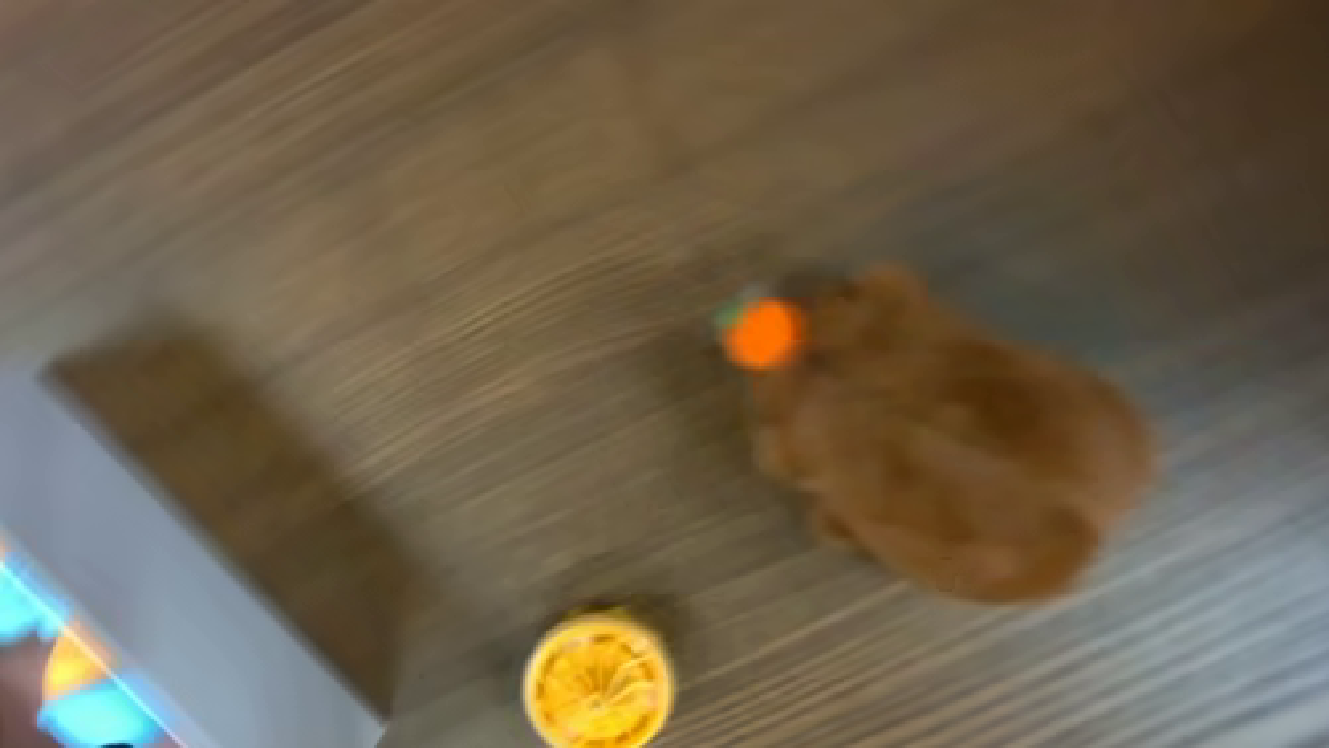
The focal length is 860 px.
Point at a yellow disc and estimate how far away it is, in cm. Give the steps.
Pixel: (598, 675)
Opposite edges: (526, 700), (672, 671)
Span in the image = √((672 − 526)² + (700 − 671)²) = 149 px
Actual span ≈ 5.2 cm
Depth = focal length × actual span / span in the image = 860 × 5.2 / 149 = 30.0 cm
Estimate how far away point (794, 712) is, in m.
0.322
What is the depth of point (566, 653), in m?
0.300
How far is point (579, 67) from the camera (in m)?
0.300
